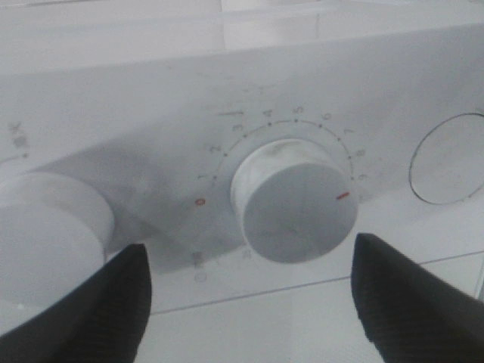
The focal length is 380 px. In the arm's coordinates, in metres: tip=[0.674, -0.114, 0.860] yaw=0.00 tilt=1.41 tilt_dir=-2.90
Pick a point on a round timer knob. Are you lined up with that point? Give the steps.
Round timer knob: pixel (295, 200)
Spot straight below the gripper: (272, 262)
Offset right in the image ≈ -0.002 m
Offset up in the image ≈ 0.023 m
Image right, in the arm's axes = (cos(yaw), sin(yaw)) = (cos(0.00), sin(0.00)) = (1.000, 0.000)
Image up, in the arm's axes = (-sin(yaw), cos(yaw)) = (0.000, 1.000)
Move = offset right * image right + offset up * image up = -0.002 * (1.000, 0.000) + 0.023 * (0.000, 1.000) = (-0.002, 0.023) m
Target = tip + move = (0.674, -0.114) + (-0.002, 0.023) = (0.672, -0.091) m
Distance to move = sqrt((-0.002)^2 + 0.023^2) = 0.023 m
Lined up (within 0.02 m)? 0.023 >= 0.02, so no
